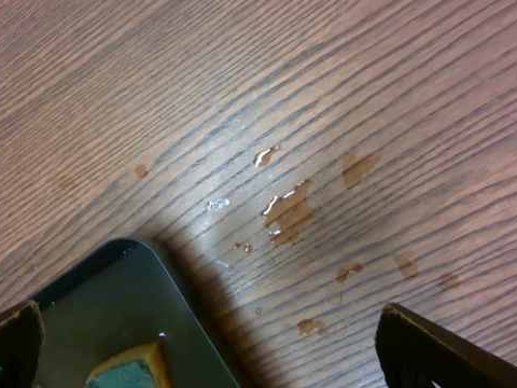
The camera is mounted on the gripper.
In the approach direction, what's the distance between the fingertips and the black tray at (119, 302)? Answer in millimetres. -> 127 mm.
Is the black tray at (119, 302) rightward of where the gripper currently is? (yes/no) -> No.
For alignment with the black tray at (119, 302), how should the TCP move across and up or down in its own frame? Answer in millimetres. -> Left 66 mm / down 108 mm.
